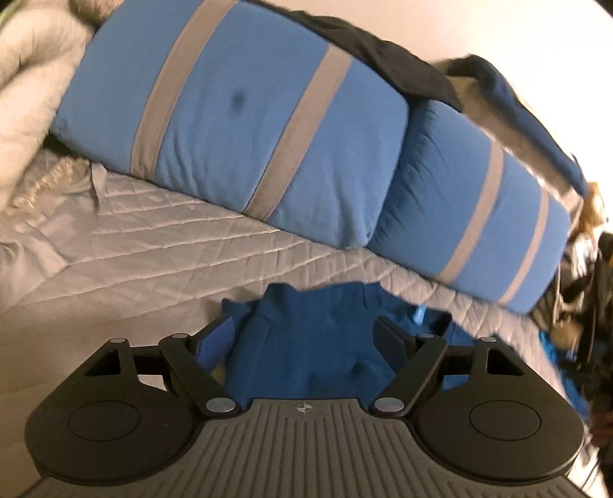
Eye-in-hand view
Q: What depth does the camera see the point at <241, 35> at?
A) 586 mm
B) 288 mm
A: B
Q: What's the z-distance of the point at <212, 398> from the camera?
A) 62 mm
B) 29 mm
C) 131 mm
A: A
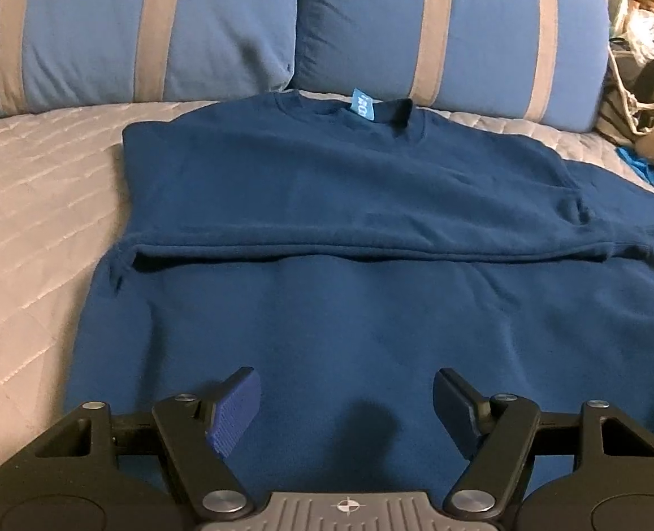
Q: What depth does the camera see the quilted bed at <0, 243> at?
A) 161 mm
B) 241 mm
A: B
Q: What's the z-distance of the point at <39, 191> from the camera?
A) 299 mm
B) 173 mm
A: A
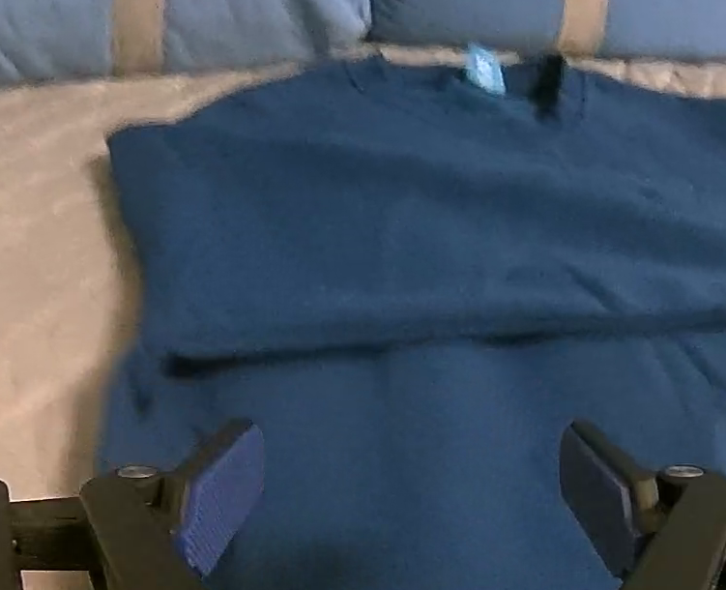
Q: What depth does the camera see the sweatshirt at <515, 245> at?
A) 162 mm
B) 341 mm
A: B
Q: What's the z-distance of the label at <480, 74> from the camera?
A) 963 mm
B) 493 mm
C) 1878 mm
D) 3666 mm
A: B
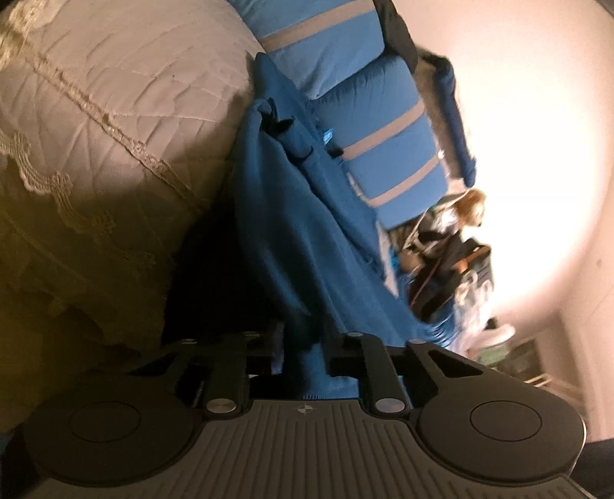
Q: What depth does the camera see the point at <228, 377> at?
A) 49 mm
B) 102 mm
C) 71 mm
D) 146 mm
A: C
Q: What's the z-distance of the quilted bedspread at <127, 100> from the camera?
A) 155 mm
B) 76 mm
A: A
